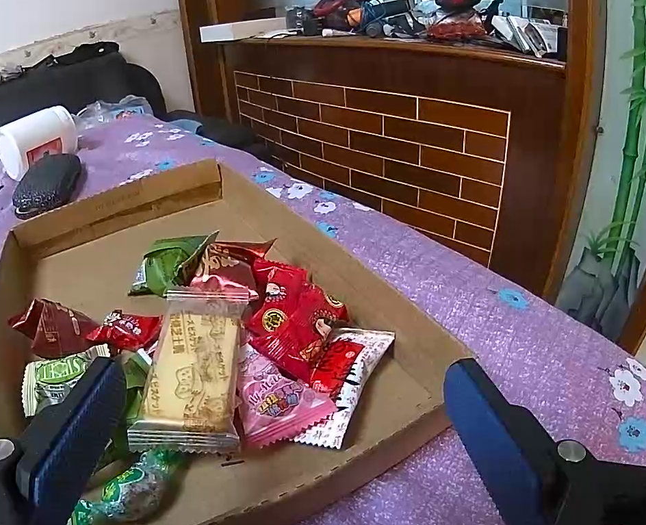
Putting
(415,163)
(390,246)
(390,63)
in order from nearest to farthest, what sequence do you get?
1. (390,246)
2. (390,63)
3. (415,163)

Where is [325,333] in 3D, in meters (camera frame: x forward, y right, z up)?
(0.209, 0.001, -0.035)

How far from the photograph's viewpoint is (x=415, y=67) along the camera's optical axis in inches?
31.42

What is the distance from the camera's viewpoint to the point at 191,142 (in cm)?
50.8

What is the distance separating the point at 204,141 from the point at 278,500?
478 mm

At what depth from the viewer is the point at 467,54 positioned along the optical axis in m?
0.701

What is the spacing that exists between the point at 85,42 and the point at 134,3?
0.943ft

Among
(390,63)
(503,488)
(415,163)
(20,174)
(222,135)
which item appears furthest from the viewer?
(222,135)

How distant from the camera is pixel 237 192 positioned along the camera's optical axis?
1.159 feet

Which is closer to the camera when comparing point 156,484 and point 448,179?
point 156,484

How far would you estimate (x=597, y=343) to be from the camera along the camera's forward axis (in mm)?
203

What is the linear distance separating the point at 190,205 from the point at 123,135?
0.313 m

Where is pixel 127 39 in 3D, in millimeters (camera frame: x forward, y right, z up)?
(1517, -845, 983)

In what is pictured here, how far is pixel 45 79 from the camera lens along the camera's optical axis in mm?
1210

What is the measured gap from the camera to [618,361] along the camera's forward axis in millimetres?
191

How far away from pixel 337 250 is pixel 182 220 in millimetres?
172

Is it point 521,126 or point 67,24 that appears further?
point 67,24

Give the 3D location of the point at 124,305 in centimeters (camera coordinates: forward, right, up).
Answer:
(25.9, -13.3, -3.0)

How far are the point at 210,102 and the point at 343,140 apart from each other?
2.800 feet

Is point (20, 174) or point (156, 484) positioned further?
point (20, 174)

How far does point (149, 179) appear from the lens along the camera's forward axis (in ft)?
1.130

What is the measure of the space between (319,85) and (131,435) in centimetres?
100.4

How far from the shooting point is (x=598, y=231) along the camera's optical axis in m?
0.808
